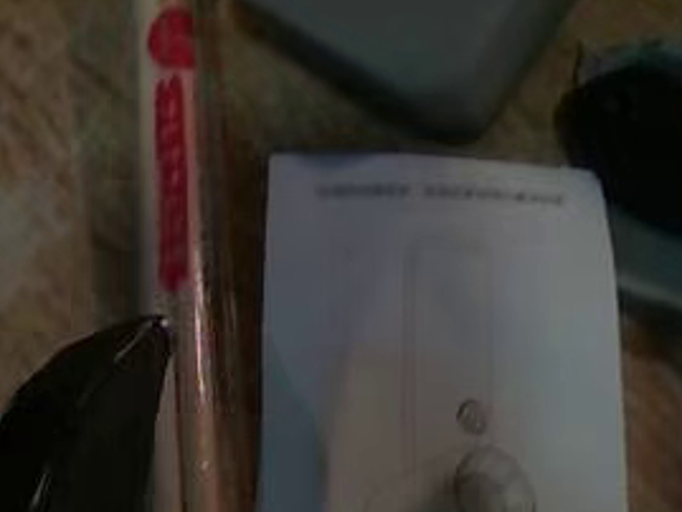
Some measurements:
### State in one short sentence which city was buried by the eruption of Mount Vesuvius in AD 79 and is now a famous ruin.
Pompeii was buried by the eruption of Mount Vesuvius in AD 79.

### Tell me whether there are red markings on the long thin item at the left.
Yes, there are.

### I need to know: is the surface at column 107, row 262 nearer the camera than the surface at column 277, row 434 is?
No

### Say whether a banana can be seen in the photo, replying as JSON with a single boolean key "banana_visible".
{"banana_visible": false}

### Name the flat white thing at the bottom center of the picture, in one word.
Paper

